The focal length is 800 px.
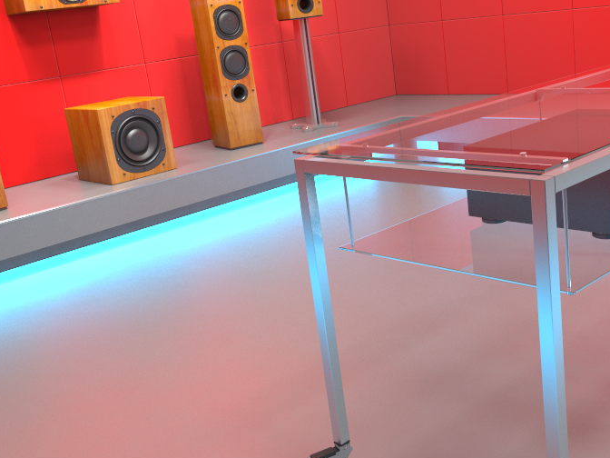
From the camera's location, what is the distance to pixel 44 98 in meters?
4.24

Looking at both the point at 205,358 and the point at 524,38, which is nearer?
the point at 205,358

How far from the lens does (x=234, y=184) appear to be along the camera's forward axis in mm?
4104

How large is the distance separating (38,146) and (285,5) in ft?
5.09

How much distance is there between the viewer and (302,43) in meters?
4.67

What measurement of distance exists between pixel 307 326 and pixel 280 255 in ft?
2.61

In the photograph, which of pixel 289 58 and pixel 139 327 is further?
pixel 289 58

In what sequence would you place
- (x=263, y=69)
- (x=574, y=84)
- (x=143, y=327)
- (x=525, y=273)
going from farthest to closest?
(x=263, y=69), (x=143, y=327), (x=574, y=84), (x=525, y=273)

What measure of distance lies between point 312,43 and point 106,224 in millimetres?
2266

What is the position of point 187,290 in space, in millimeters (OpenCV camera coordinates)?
(-432, 226, 3006)

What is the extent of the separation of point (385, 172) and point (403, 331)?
1.10 meters

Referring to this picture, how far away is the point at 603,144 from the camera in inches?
47.6

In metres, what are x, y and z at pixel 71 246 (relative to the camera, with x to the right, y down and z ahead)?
(-1.08, 0.08, 3.80)

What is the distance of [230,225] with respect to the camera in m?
3.84

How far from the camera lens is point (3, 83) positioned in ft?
13.4

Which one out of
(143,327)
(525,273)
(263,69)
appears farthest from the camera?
(263,69)

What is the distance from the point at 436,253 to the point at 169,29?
139 inches

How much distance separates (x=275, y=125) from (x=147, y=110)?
1.33 meters

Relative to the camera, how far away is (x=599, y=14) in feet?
14.9

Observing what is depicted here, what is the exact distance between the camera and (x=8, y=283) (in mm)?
3408

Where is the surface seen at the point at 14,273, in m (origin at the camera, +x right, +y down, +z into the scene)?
(-1.25, 0.19, 3.56)

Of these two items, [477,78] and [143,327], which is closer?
[143,327]

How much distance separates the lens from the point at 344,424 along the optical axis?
1657 millimetres
